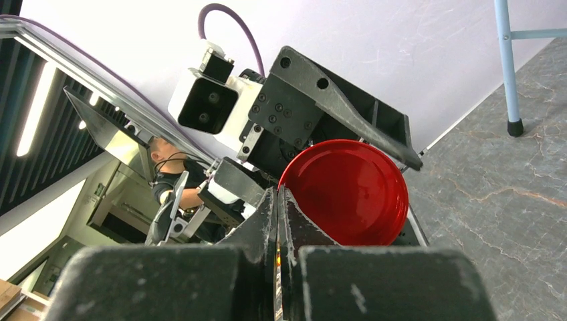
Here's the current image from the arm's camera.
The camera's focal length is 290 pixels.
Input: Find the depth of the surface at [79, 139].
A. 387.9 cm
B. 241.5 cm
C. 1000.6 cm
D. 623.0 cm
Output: A
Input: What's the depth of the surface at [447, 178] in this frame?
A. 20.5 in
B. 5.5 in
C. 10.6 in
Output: A
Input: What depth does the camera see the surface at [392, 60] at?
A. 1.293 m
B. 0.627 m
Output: B
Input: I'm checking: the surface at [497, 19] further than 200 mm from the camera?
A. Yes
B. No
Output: A
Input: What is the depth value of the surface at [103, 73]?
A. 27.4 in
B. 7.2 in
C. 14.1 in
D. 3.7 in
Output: A
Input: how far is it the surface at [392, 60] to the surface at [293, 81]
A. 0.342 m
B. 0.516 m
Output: B
